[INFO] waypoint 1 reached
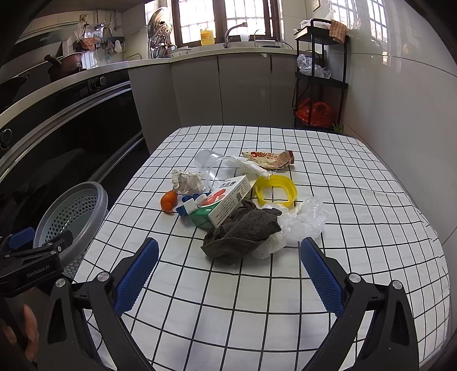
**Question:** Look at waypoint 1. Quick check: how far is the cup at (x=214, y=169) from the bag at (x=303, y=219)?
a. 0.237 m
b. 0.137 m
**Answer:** a.

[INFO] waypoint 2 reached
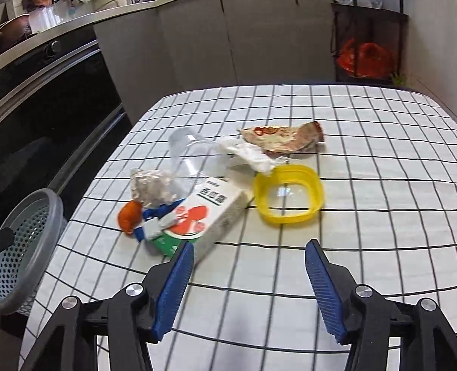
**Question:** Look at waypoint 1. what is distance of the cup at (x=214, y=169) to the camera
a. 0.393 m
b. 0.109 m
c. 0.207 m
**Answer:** a.

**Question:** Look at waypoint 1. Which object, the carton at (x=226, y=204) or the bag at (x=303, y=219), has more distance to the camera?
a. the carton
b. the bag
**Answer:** a.

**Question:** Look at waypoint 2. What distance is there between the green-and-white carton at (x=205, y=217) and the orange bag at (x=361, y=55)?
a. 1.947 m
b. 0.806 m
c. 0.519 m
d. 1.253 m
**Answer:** b.

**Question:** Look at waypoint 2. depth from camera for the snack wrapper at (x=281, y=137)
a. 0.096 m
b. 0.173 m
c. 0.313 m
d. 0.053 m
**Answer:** c.

